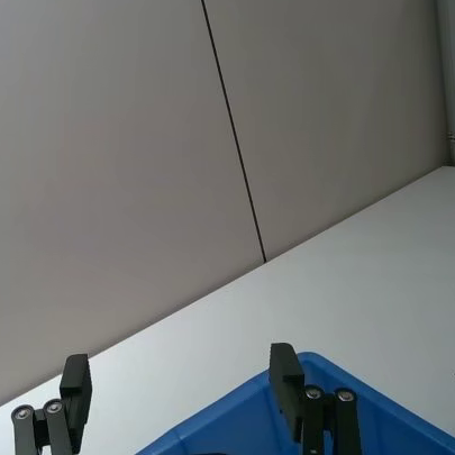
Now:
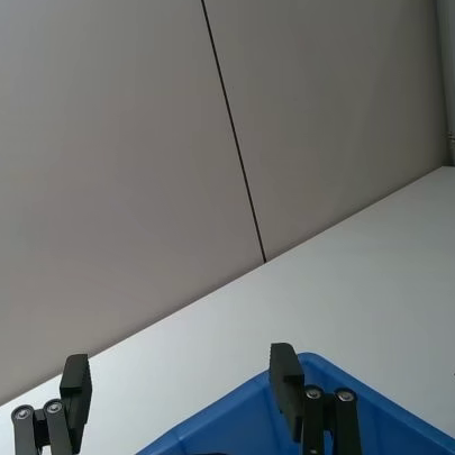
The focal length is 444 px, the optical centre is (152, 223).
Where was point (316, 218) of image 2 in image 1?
[316, 218]
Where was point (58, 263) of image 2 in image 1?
[59, 263]
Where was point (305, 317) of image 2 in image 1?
[305, 317]
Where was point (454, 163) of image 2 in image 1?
[454, 163]
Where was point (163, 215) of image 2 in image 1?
[163, 214]
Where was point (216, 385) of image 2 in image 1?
[216, 385]
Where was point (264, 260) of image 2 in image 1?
[264, 259]
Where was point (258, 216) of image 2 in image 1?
[259, 216]
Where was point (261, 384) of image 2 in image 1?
[261, 384]
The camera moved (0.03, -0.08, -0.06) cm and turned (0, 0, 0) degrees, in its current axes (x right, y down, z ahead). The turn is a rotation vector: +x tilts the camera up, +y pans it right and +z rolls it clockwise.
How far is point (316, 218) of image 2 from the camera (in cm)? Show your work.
Match in image 1: (316, 218)
Lens distortion: small
Without the rotation = (316, 218) rotated by (0, 0, 0) degrees = (316, 218)
Disparity in x = 316 - 316 = 0 px, too small to triangulate
Depth by eye ~ 70.5 cm
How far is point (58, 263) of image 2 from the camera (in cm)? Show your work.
Match in image 1: (59, 263)
Lens distortion: small
Without the rotation = (59, 263) rotated by (0, 0, 0) degrees = (59, 263)
Disparity in x = 59 - 58 = 1 px, too small to triangulate
Depth by eye ~ 52.3 cm
